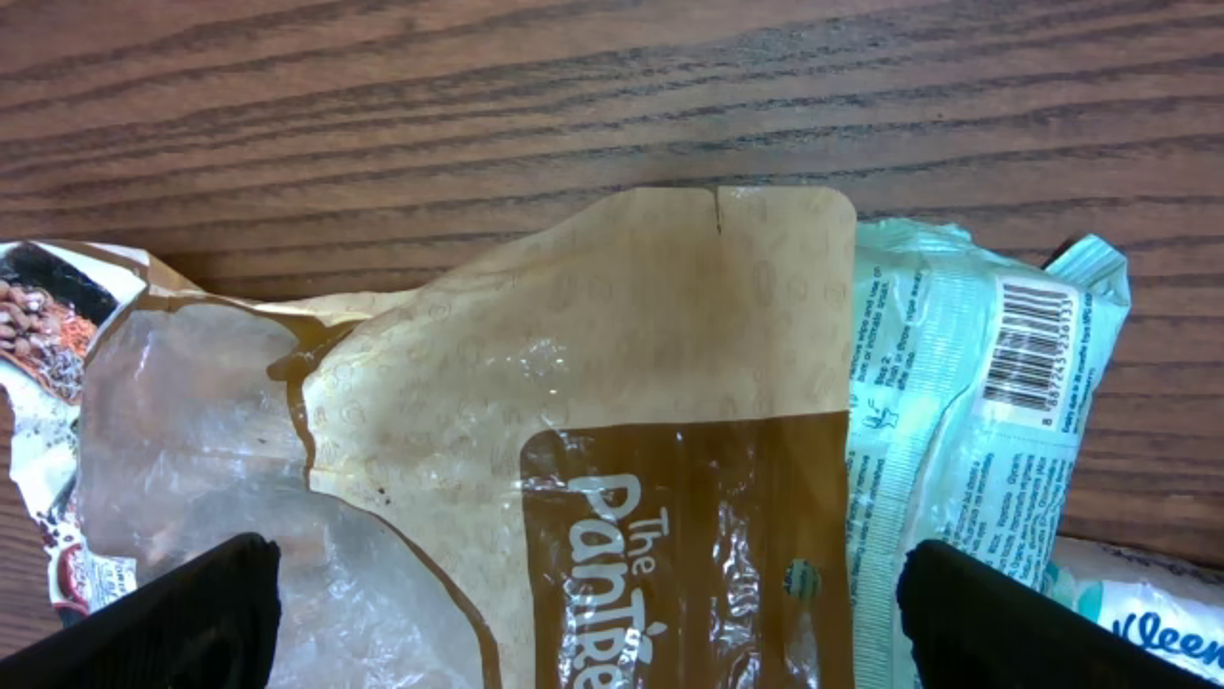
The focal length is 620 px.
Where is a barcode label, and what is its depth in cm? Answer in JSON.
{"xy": [1039, 305], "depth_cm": 12.0}
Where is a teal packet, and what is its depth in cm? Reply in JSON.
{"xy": [983, 335], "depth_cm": 12.1}
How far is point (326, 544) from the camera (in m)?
0.133
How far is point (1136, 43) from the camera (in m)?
0.130
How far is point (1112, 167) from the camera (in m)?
0.134
